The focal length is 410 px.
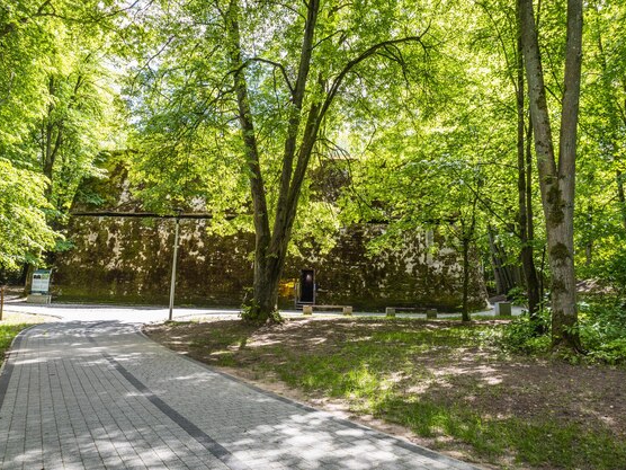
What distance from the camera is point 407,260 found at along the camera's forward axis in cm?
2541

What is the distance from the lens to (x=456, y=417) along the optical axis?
16.5ft

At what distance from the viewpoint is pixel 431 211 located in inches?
562

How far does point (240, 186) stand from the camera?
601 inches

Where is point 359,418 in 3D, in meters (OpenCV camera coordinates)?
(0.59, 2.32, 5.21)

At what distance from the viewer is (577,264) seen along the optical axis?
14.4 meters

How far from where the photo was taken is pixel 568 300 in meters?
7.96

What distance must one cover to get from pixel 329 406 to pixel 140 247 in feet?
79.1

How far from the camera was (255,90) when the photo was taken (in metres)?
12.8

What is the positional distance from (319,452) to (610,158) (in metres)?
13.2

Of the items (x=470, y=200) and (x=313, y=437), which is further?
(x=470, y=200)

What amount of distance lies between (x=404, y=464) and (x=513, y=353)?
5960mm

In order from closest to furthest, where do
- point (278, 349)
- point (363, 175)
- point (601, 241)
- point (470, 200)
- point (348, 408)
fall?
point (348, 408), point (278, 349), point (601, 241), point (470, 200), point (363, 175)

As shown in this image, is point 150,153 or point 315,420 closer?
point 315,420

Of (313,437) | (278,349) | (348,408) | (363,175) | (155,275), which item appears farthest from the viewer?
(155,275)

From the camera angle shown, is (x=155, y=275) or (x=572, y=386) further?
(x=155, y=275)

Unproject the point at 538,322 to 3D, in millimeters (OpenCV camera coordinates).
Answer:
(5177, 2015, 9517)

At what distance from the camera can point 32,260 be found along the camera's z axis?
1874 cm

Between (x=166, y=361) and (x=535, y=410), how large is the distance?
6.69 m

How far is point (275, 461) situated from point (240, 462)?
31cm

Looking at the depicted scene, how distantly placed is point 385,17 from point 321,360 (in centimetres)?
940

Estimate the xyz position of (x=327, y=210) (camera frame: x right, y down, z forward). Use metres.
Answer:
(0.60, -1.06, 17.57)

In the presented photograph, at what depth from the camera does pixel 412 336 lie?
38.0 ft
